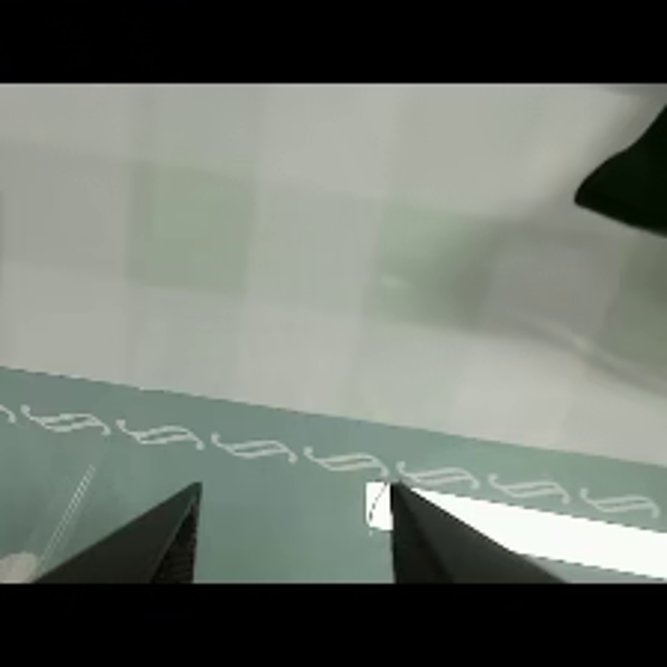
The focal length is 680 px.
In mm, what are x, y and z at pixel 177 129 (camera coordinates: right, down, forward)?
(-35, -76, 214)

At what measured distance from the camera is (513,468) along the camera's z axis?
10.70 inches

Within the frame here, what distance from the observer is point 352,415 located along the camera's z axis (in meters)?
0.263

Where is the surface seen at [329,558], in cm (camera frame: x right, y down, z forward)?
(1.7, 8.1, 29.3)

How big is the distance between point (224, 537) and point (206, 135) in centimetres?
16.4

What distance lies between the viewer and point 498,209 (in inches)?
8.69

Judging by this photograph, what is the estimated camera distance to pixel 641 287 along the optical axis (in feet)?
0.762

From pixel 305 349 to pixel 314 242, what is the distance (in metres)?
0.041

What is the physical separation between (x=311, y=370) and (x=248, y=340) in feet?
0.084

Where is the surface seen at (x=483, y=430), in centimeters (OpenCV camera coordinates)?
(7.4, 2.3, 26.1)

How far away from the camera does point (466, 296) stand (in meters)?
0.236

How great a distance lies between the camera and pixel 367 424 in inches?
10.47

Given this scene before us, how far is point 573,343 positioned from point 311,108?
0.402ft

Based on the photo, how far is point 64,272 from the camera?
0.784ft

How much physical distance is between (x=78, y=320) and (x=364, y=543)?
0.148 metres

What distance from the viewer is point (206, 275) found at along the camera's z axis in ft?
0.779

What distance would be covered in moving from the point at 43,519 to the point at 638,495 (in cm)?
24.5

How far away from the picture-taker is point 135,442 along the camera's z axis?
0.273m
